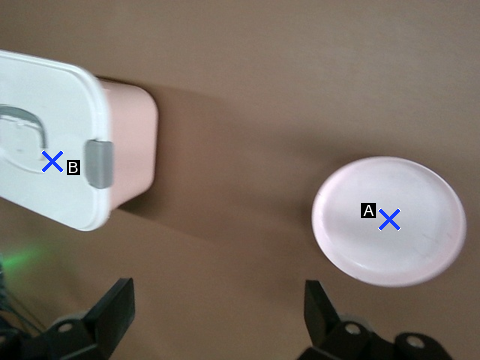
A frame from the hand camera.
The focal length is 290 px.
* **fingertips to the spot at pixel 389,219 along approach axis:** 23.4 cm.
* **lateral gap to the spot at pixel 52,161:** Left 26.4 cm.
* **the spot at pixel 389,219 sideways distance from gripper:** Right 21.8 cm.
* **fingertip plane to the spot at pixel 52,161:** 26.7 cm.
